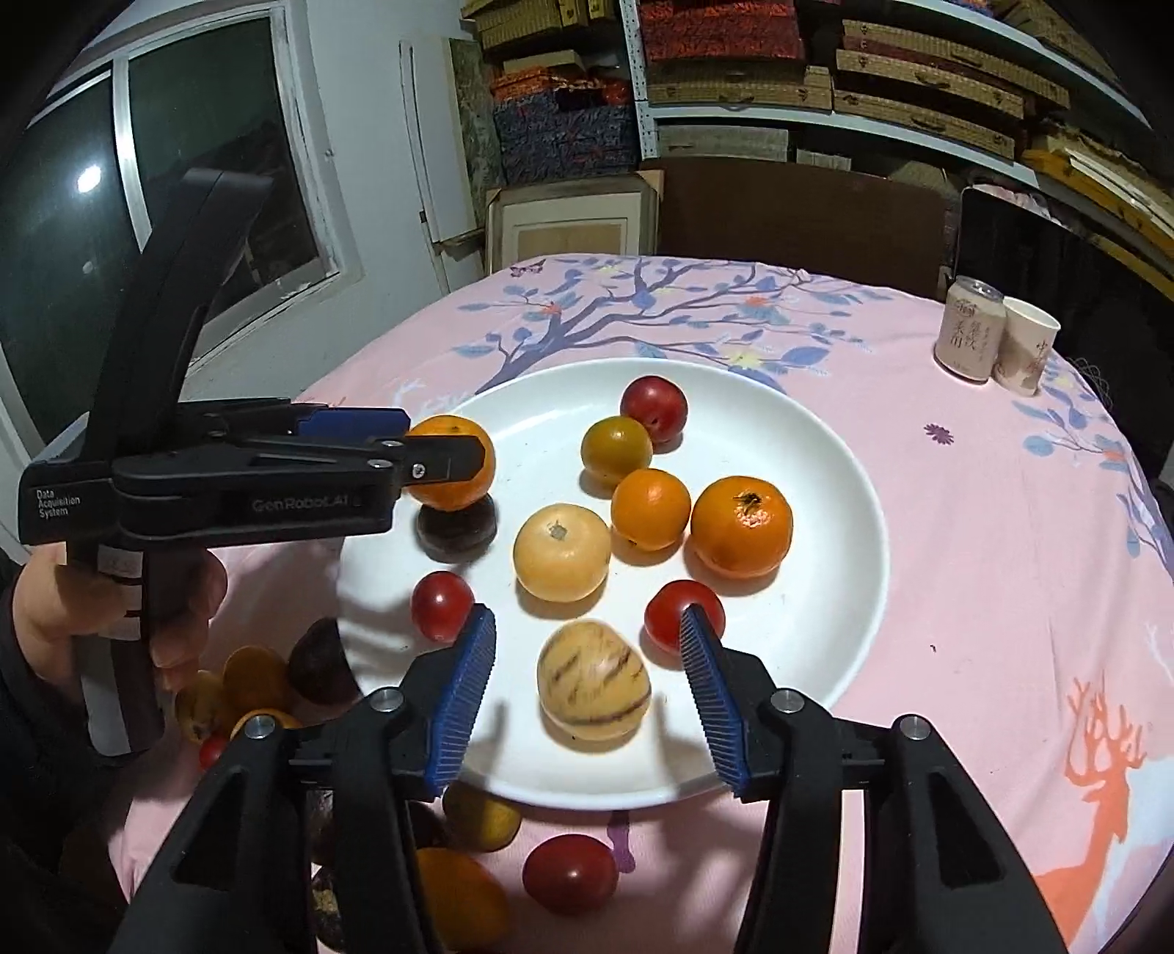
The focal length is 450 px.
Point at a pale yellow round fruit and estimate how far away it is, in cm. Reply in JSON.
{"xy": [562, 552], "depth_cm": 17.9}
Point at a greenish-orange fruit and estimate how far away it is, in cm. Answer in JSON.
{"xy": [617, 450], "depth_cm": 22.4}
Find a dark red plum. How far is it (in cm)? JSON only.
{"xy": [654, 409], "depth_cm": 24.2}
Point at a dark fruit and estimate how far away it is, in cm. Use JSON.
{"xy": [456, 530], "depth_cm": 21.3}
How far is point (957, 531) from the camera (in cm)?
19.6
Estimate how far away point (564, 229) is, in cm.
127.2
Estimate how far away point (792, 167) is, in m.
0.887
